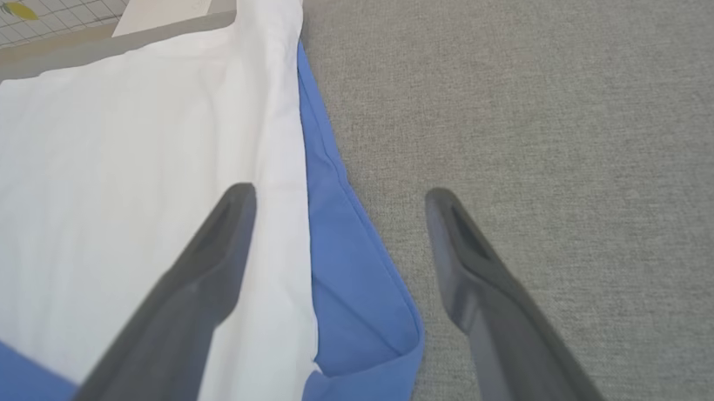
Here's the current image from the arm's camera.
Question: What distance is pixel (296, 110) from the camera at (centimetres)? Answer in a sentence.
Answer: The distance between the lens and pixel (296, 110) is 24.5 centimetres.

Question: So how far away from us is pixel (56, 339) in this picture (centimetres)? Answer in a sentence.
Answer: The z-distance from the camera to pixel (56, 339) is 22.9 centimetres.

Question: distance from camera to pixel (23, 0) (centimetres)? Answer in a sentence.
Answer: Along the camera's viewing axis, pixel (23, 0) is 86.4 centimetres out.

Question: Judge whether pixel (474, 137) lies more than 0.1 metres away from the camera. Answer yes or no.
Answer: Yes

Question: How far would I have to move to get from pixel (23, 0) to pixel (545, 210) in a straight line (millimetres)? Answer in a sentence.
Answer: As the crow flies, pixel (23, 0) to pixel (545, 210) is 1163 millimetres.

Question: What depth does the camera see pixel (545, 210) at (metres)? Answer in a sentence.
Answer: The distance from the camera to pixel (545, 210) is 0.201 metres.

